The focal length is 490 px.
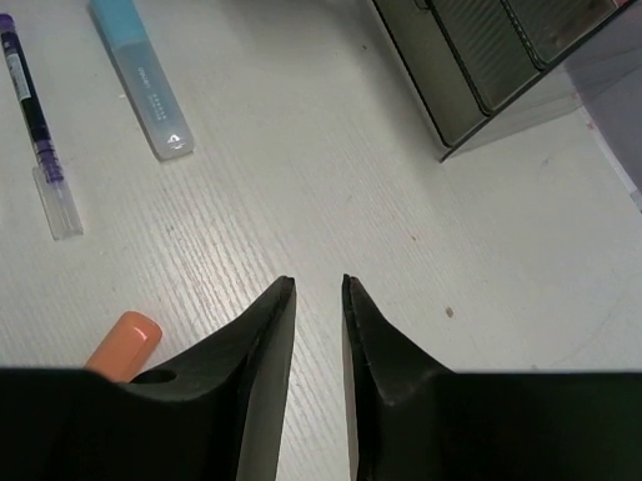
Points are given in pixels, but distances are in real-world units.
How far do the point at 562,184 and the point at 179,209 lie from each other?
30.0 cm

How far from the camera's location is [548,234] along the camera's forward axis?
0.373 metres

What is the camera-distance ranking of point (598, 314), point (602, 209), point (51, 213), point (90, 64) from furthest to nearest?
point (602, 209) > point (598, 314) > point (90, 64) > point (51, 213)

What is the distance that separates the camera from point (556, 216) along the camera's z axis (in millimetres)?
380

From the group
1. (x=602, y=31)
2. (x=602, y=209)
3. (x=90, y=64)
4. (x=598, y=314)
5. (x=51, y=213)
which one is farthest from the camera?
(x=602, y=209)

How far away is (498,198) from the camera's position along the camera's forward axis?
0.369m

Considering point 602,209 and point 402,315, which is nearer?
point 402,315

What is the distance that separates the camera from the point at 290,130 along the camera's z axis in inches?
13.12

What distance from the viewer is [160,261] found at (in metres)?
0.285

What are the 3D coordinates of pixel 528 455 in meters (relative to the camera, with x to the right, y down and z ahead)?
(0.013, 0.014, 0.030)

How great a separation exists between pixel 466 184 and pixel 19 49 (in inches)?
11.99

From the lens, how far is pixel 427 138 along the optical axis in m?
0.365

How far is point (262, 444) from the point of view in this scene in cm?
10.1

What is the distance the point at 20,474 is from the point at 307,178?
301mm

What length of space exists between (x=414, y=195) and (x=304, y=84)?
4.38 inches

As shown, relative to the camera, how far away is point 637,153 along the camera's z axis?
40.7cm

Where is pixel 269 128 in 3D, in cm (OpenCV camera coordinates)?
(-3.5, -7.5, 32.9)

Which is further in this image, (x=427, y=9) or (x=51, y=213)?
(x=427, y=9)

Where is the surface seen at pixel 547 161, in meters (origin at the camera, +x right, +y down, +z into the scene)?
(0.187, -0.065, 0.394)

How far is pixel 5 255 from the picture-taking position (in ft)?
0.861

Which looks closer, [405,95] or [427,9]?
[427,9]

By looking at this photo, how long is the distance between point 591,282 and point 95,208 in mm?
355

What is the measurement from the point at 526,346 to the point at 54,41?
0.369m
